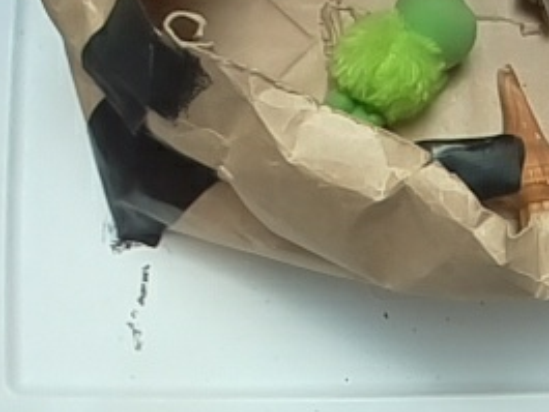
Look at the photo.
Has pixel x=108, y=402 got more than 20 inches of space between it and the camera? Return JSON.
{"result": false}

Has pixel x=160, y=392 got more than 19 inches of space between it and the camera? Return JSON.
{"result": false}

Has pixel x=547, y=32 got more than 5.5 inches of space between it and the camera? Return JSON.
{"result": true}

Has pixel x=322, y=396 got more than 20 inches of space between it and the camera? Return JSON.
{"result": false}

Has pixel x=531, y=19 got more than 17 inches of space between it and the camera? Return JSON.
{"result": false}

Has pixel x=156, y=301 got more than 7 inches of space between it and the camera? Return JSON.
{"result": true}

